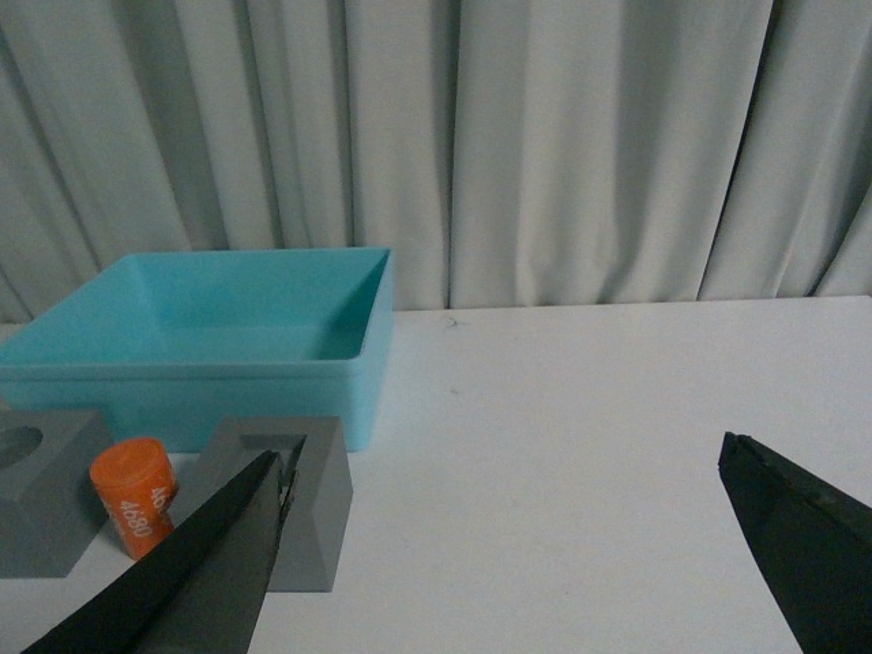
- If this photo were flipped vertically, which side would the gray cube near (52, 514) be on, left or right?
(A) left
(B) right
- A
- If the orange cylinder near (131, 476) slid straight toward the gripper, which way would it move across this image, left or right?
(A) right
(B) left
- A
